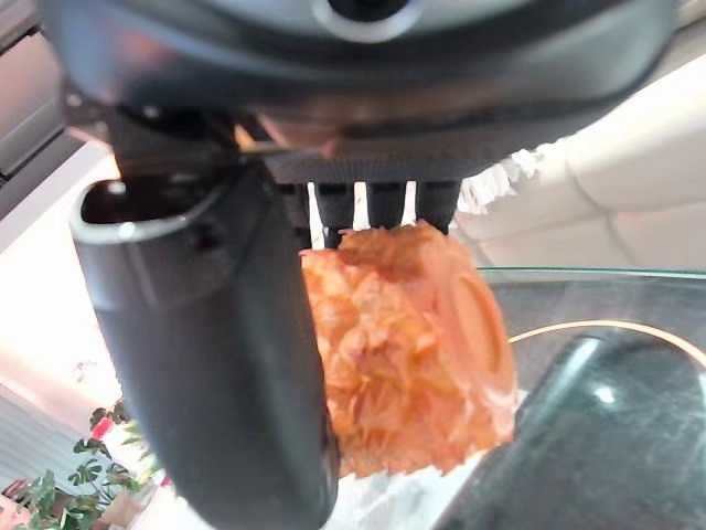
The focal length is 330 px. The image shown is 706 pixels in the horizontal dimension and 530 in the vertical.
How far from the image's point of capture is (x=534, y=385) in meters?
0.254

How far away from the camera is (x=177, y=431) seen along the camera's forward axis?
57 millimetres

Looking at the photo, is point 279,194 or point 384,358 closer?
point 279,194

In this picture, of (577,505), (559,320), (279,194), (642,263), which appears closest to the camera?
(279,194)

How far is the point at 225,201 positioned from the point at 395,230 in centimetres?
6.3

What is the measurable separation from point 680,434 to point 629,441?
24 millimetres

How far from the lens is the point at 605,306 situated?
0.253 meters

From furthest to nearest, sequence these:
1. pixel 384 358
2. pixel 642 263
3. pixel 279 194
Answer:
1. pixel 642 263
2. pixel 384 358
3. pixel 279 194

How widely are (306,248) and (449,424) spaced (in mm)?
67

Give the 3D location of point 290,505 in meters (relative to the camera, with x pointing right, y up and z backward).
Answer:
(-0.013, -0.048, -0.069)

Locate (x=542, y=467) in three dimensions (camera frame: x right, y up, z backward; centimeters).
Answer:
(11.8, -11.9, -20.7)

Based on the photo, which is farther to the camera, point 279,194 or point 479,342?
point 479,342

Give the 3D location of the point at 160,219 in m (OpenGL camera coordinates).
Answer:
(-0.027, 0.008, -0.048)

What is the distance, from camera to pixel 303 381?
0.218 feet

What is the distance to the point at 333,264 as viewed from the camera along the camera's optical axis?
9.7 cm

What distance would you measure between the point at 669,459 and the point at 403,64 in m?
0.222

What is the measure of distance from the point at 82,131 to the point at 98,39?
1.6 cm

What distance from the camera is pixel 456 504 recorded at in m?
0.240

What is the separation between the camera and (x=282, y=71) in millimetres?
43

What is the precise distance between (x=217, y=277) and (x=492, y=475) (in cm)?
25.6

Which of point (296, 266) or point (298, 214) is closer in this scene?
point (296, 266)

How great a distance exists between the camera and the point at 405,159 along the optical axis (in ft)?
0.216

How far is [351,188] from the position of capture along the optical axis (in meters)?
0.105
